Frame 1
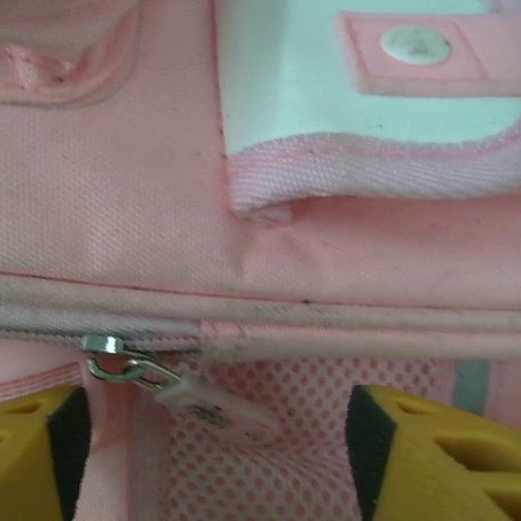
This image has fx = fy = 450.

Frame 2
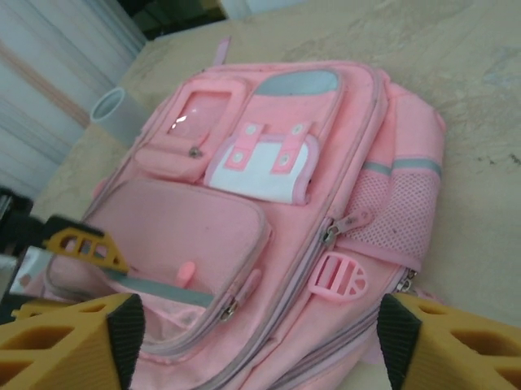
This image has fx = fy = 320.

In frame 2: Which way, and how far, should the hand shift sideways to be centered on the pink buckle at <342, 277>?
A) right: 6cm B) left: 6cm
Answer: A
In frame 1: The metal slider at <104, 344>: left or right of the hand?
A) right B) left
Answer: B
